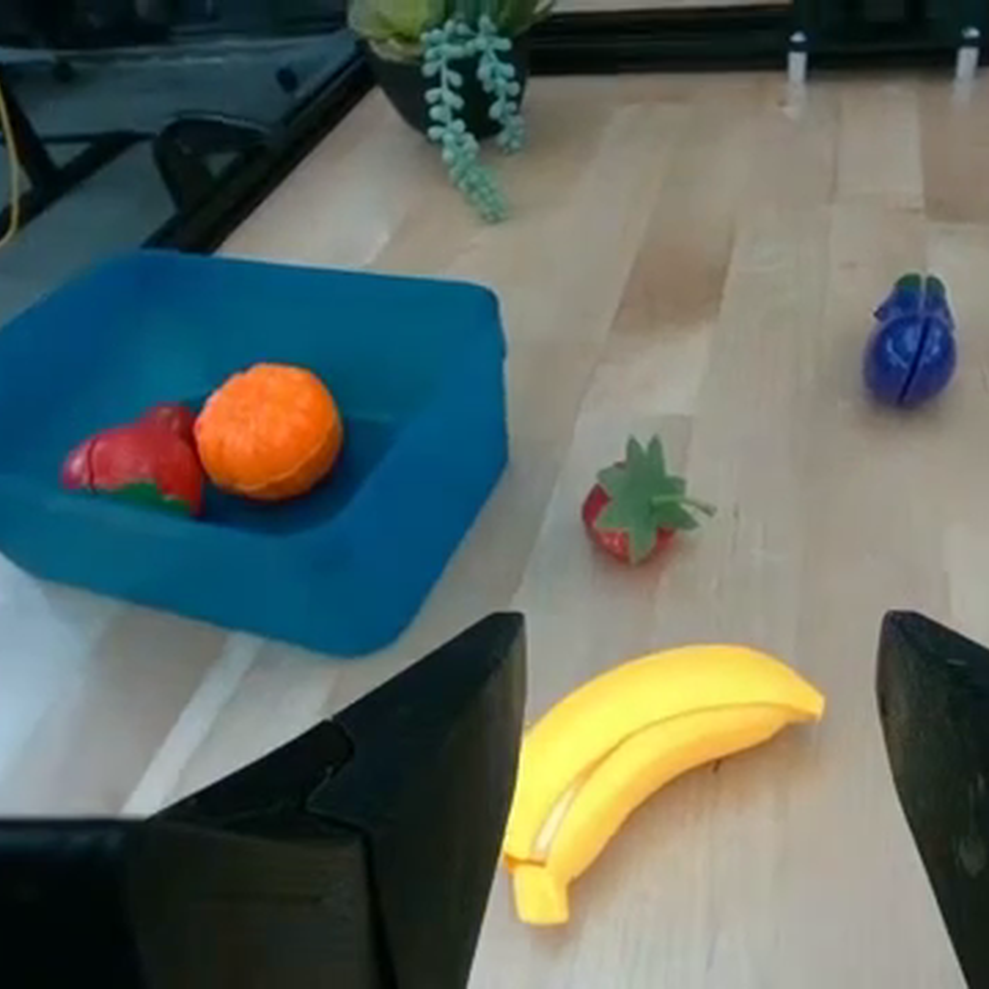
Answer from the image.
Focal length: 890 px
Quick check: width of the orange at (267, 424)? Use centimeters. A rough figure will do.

5

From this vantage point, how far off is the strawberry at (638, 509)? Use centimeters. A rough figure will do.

29

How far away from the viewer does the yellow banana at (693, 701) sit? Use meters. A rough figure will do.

0.23

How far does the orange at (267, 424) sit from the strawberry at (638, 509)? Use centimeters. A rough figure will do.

14

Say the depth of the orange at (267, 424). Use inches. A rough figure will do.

12

